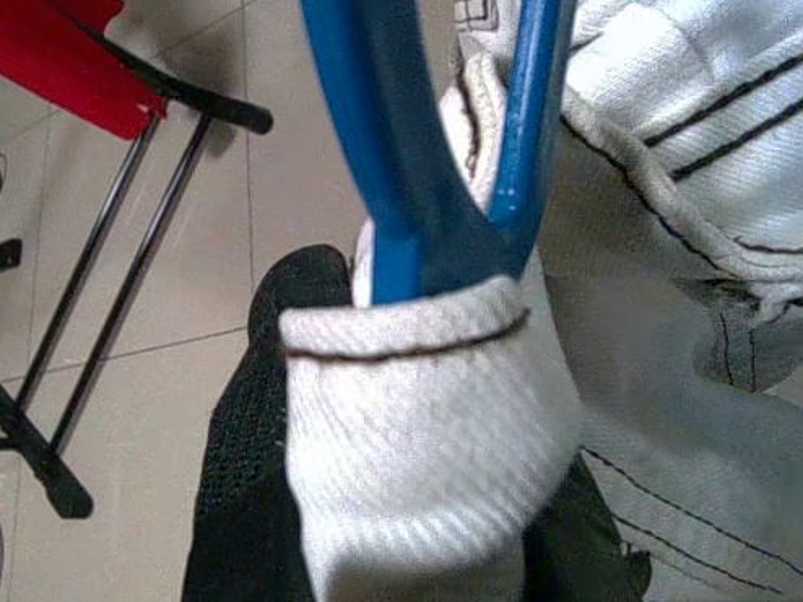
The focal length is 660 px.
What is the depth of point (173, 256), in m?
1.022
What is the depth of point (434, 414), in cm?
6.0
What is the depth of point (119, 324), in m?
1.050
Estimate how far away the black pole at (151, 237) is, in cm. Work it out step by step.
Physical size: about 58.0 cm
Opposite edges: (53, 449), (208, 117)
Apparent size = sqrt((208 - 53)^2 + (449 - 117)^2) = 366 px
Depth = focal length * physical size / apparent size = 660 * 58.0 / 366 = 104.6 cm
